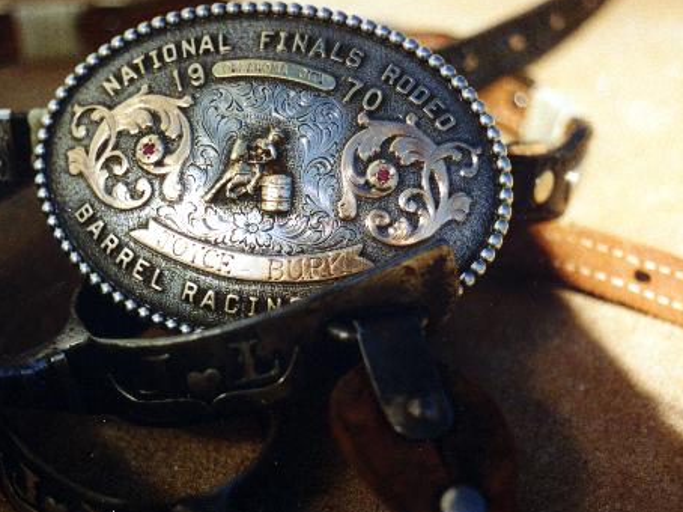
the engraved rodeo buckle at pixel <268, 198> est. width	10 cm
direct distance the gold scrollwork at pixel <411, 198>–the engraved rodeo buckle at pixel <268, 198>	3 cm
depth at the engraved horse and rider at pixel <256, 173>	27 cm
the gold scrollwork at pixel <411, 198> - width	3 cm
